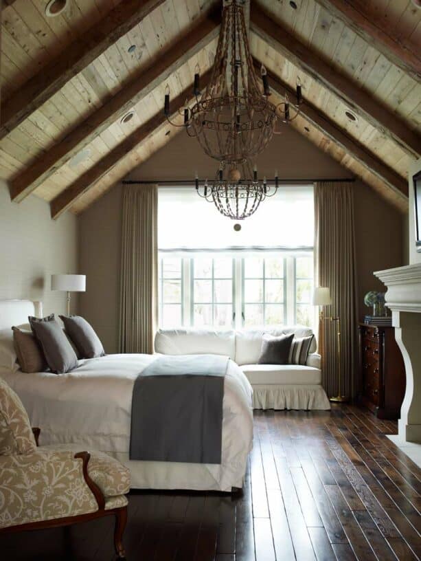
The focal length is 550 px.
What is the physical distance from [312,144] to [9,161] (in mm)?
4102

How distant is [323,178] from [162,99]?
2.51 meters

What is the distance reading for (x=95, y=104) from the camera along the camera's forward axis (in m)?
5.27

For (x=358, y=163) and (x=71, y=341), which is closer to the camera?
(x=71, y=341)

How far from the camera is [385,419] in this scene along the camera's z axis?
19.5 feet

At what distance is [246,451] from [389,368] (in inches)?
108

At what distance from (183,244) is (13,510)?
5.41 meters

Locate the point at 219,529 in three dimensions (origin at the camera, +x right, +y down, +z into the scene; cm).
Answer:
(5, 142, 314)

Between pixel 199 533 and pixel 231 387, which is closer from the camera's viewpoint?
pixel 199 533

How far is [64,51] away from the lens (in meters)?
4.30

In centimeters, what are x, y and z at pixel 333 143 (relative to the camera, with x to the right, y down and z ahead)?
(155, -173, 695)

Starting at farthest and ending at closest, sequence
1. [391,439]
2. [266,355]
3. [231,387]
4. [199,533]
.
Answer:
[266,355] > [391,439] > [231,387] > [199,533]

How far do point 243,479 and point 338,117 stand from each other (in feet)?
13.3

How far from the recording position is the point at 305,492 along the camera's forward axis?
3.69 m

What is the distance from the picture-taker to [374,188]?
23.7ft

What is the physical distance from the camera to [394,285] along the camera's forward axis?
5.14 m

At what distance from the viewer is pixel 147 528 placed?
3.16 metres

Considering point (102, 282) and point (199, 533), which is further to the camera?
point (102, 282)

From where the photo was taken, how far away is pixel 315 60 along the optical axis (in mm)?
5098

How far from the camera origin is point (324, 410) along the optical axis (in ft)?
21.0

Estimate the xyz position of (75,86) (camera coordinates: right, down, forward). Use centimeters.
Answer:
(-116, -167, 474)

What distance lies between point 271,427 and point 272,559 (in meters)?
2.87

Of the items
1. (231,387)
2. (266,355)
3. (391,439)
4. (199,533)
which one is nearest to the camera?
(199,533)
